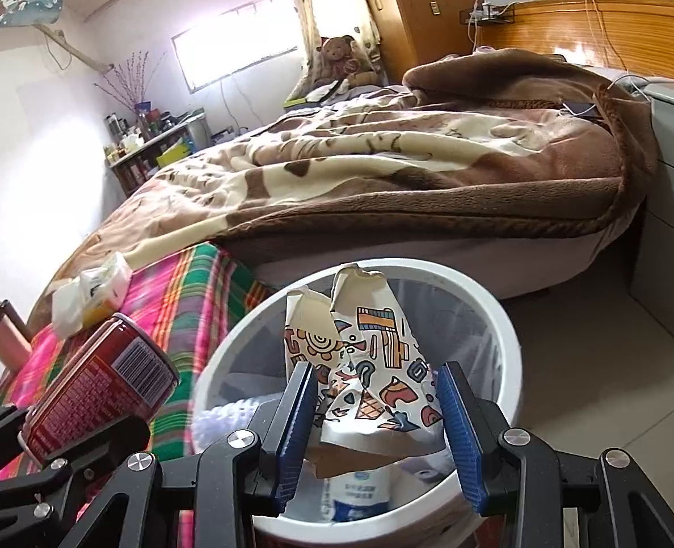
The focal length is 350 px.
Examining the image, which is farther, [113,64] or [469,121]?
[113,64]

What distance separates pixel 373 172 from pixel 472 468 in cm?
60.7

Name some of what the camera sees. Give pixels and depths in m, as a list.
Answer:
- paper bag [365,363]: 0.109 m
- bin [501,363]: 0.195 m

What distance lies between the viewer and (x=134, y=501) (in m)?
0.053

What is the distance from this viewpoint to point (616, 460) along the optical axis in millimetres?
53

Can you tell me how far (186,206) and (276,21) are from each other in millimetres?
2101

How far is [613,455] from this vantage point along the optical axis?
2.15 inches

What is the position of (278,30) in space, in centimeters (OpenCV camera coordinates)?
(-48.5, -182.8, 215.6)

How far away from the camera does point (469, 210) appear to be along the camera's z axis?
0.499 m

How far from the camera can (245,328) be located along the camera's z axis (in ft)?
0.999

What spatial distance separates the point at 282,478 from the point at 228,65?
2859mm

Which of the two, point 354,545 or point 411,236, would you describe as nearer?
point 354,545

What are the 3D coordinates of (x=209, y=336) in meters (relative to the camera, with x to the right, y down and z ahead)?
(-0.133, 0.063, 0.342)

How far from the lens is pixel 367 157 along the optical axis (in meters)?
0.641

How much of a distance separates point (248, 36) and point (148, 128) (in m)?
1.020

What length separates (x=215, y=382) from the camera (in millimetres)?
266

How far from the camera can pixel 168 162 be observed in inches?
85.85
